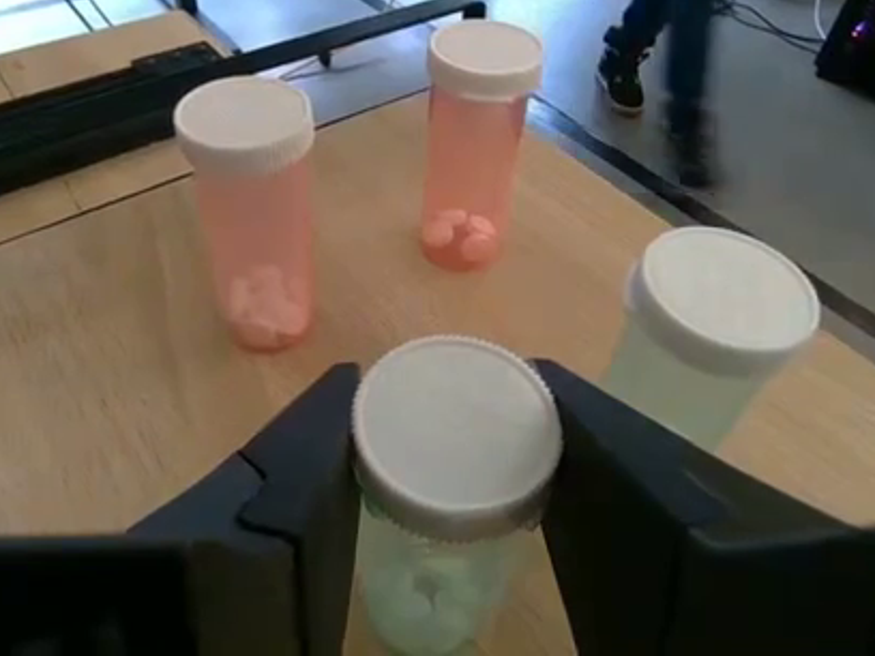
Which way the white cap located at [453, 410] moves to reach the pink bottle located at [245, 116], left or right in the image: left.
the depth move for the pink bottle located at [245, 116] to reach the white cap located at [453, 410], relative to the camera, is closer
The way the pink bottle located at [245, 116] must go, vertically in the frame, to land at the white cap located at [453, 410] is down.
